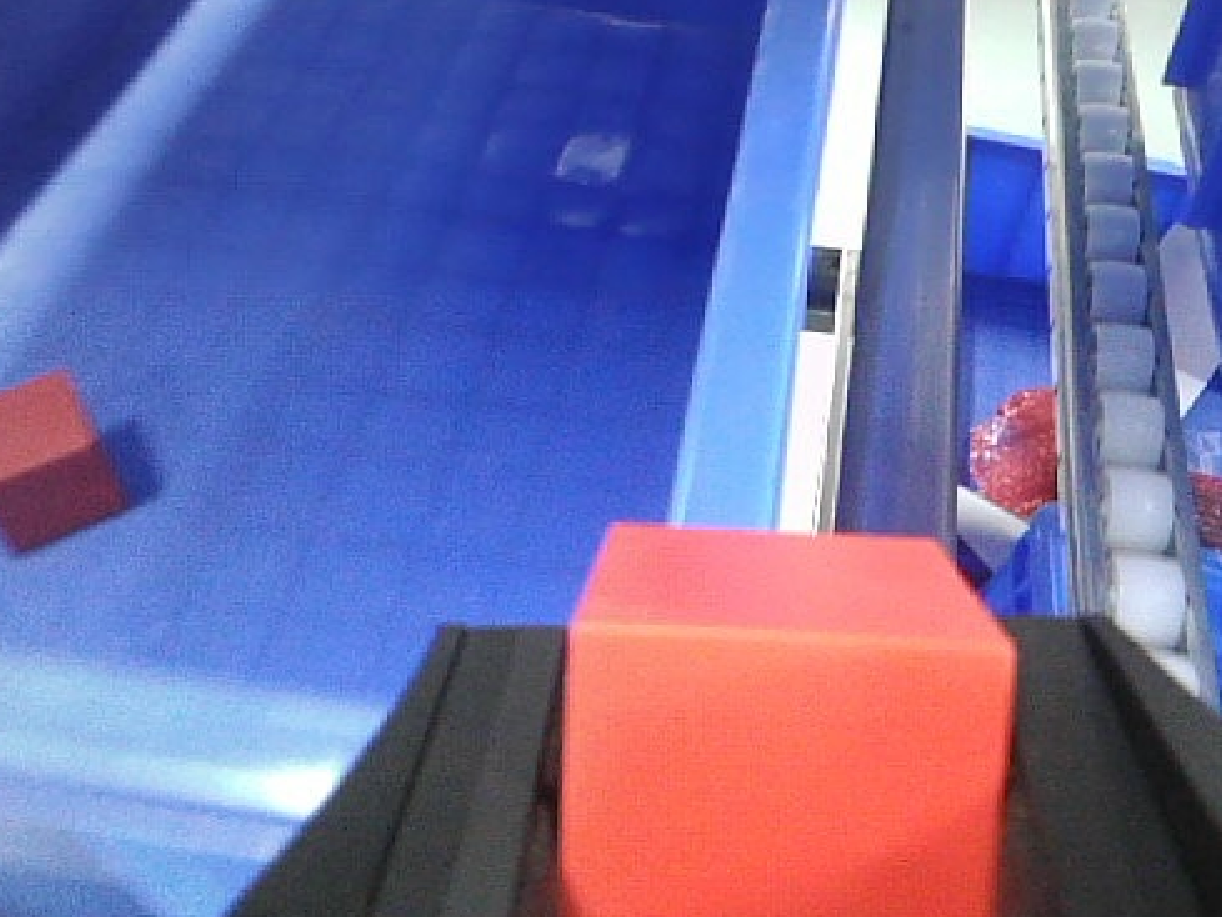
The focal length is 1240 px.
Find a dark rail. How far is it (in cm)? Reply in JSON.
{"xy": [908, 236], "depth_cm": 50.9}
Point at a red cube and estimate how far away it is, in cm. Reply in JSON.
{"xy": [778, 798], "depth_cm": 9.1}
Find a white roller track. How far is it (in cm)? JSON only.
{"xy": [1113, 288], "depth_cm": 53.3}
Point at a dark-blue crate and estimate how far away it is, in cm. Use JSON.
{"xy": [418, 236], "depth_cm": 50.1}
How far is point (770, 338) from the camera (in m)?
0.248
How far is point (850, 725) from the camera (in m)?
0.090
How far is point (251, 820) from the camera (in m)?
0.179
